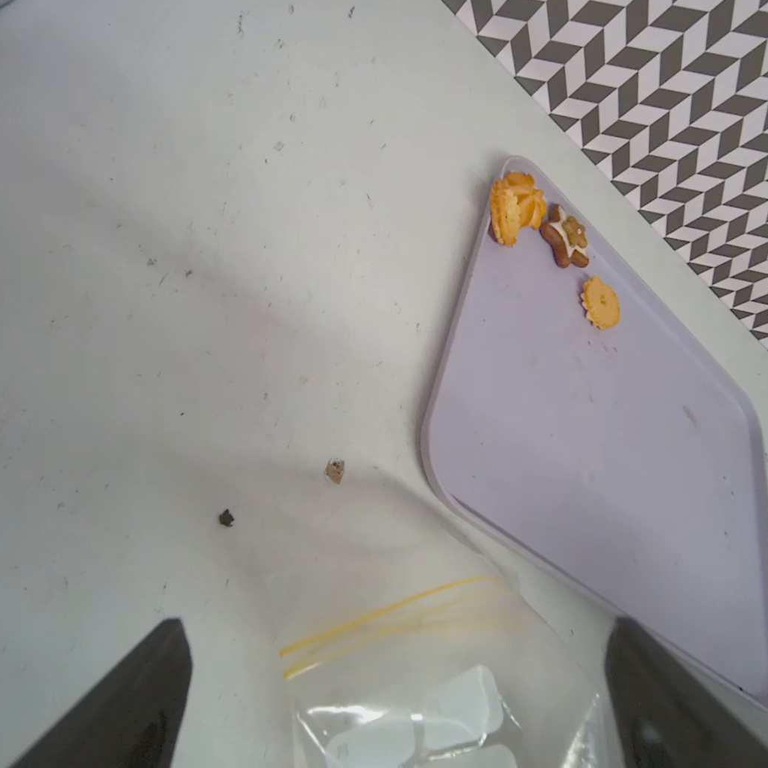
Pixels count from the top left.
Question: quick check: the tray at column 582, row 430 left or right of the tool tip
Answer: The answer is right.

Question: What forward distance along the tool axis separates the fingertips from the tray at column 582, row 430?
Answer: That'd be 9.4 inches.

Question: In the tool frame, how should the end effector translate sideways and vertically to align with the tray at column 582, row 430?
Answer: It's 6.2 inches right and 5.0 inches down.

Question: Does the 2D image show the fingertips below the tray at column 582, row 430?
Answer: Yes.

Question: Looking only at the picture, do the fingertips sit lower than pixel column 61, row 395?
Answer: Yes.

